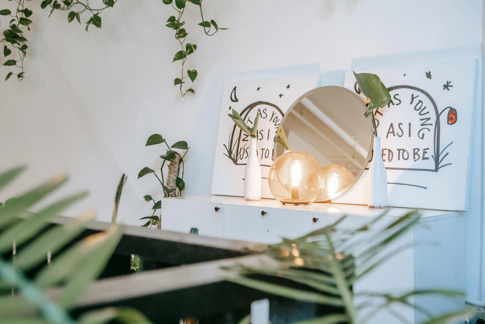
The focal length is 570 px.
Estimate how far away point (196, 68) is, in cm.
313.2
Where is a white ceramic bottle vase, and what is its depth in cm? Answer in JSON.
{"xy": [377, 178], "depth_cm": 230.4}
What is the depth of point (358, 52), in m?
2.619
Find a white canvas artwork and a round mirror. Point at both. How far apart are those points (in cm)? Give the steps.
White canvas artwork: pixel (423, 135), depth ≈ 238.8 cm
Round mirror: pixel (330, 136), depth ≈ 259.3 cm
Offset across the image ≈ 35.9 cm
Depth offset = 259.3 - 238.8 = 20.5 cm
Total distance = √(offset across the image² + depth offset²) = √(35.9² + 20.5²) = 41.3 cm
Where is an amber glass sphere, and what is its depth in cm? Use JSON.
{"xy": [296, 178], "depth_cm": 243.6}
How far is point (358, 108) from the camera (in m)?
2.542
